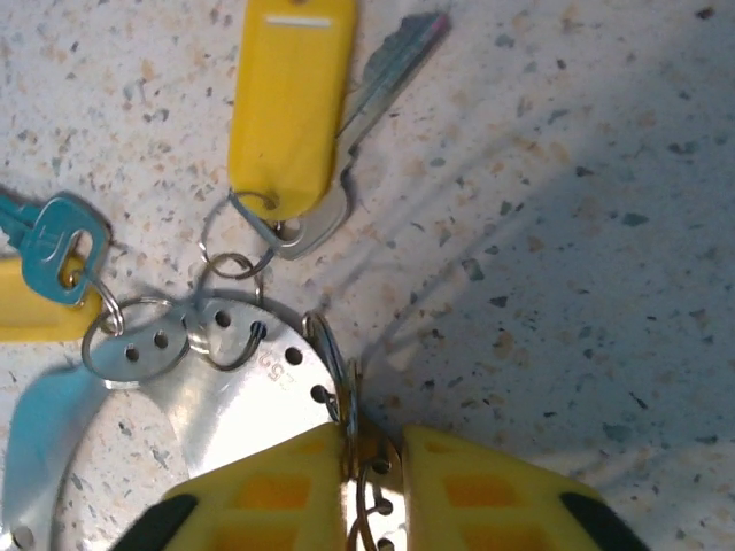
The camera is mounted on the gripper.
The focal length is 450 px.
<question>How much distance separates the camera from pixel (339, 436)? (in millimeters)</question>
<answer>84 mm</answer>
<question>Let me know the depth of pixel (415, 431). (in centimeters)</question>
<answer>8.5 cm</answer>
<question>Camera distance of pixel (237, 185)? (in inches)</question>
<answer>3.6 in</answer>
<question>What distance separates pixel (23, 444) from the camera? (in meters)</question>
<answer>0.127 m</answer>
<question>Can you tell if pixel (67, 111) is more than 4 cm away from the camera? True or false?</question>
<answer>true</answer>
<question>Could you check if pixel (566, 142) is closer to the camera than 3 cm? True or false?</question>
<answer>false</answer>
